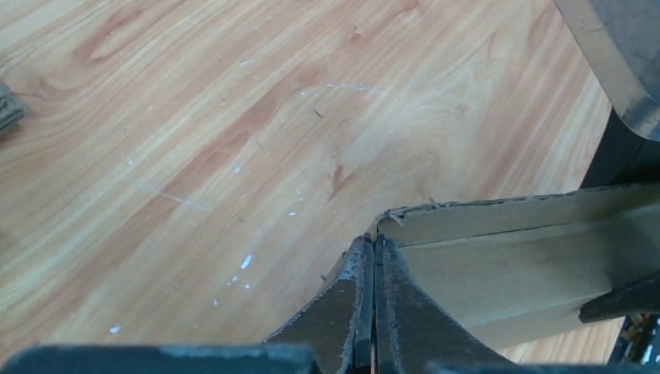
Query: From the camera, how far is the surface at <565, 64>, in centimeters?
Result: 41 cm
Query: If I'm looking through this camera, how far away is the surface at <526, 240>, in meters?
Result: 0.18 m
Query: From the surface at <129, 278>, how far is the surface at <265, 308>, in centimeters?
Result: 7 cm
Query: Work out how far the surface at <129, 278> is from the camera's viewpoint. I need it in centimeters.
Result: 27 cm
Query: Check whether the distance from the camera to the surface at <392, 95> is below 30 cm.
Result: no
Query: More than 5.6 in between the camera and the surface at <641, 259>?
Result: yes
